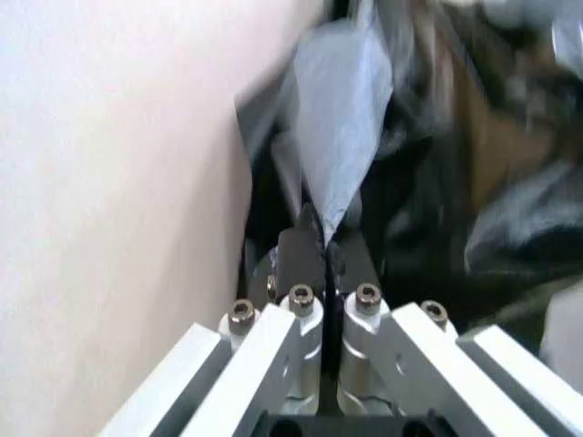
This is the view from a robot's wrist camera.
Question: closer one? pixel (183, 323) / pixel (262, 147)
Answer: pixel (262, 147)

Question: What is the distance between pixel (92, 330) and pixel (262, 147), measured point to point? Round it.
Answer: approx. 16 centimeters

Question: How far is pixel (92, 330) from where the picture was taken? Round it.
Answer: approx. 22 centimeters

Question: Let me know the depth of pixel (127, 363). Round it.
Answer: approx. 24 centimeters

